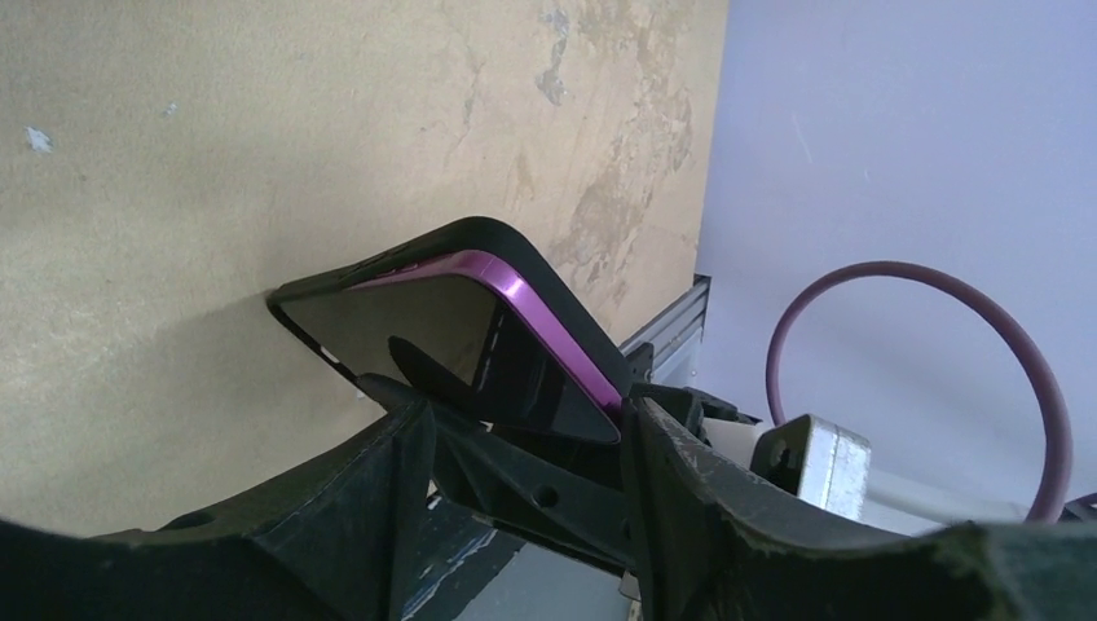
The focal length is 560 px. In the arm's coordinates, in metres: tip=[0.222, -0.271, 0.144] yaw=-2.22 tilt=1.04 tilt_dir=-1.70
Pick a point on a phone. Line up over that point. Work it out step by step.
Phone: pixel (454, 317)
Where the gripper would land: (240, 302)
Offset right in the image ~ -0.001 m
Offset up in the image ~ 0.022 m (as if seen from straight overhead; perspective puts the point's pixel below the landing spot)
Image right, in the arm's axes = (cos(yaw), sin(yaw)) = (cos(-2.22), sin(-2.22)) = (-0.605, -0.797)
Image up, in the arm's axes = (-sin(yaw), cos(yaw)) = (0.797, -0.605)
Move = offset right * image right + offset up * image up = -0.001 * (-0.605, -0.797) + 0.022 * (0.797, -0.605) = (0.018, -0.013) m
Target = tip + move = (0.222, -0.271) + (0.018, -0.013) = (0.240, -0.284) m
Length of the move = sqrt(0.018**2 + (-0.013)**2) = 0.022 m
Lined up before moving (within 0.02 m)? 0.022 >= 0.02, so no
